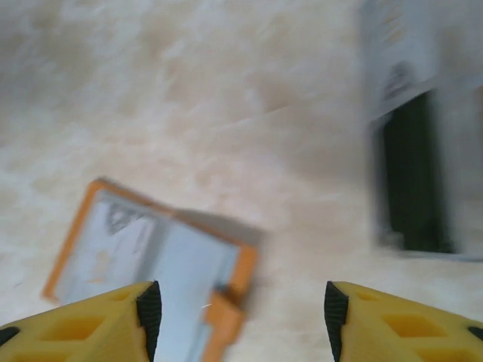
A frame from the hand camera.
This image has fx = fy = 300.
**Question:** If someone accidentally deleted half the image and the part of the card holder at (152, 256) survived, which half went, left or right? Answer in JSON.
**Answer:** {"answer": "right"}

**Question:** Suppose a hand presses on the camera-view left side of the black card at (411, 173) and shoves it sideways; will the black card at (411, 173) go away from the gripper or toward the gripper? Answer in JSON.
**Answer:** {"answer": "away from the gripper"}

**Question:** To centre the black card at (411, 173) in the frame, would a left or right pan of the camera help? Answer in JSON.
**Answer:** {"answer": "right"}

